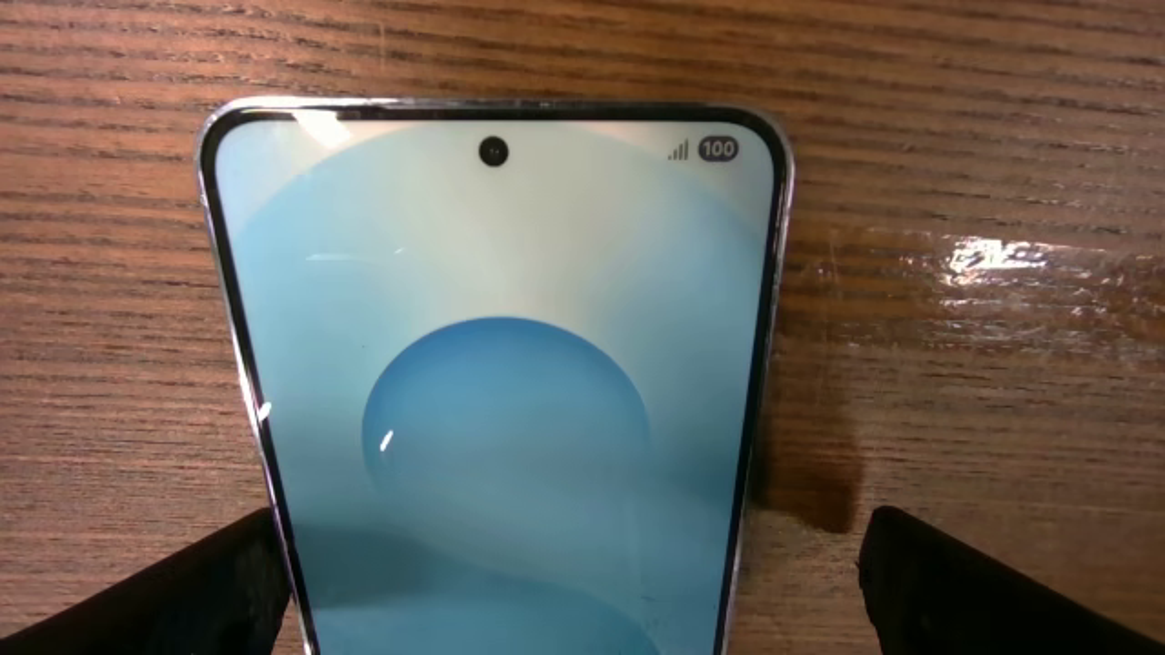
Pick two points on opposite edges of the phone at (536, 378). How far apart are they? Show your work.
Physical size ≈ 6.9 cm
Endpoints: (241, 375), (762, 382)
Size in pixels = √((762 - 241)² + (382 - 375)²) = 521 px
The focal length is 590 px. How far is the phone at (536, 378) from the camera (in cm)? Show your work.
Distance = focal length · physical size / size in pixels = 590 · 6.9 / 521 = 7.8 cm
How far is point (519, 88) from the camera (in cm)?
7.3
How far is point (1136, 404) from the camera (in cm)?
9.3
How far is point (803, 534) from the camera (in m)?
0.100
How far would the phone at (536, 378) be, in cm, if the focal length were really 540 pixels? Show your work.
Distance = focal length · physical size / size in pixels = 540 · 6.9 / 521 = 7.2 cm
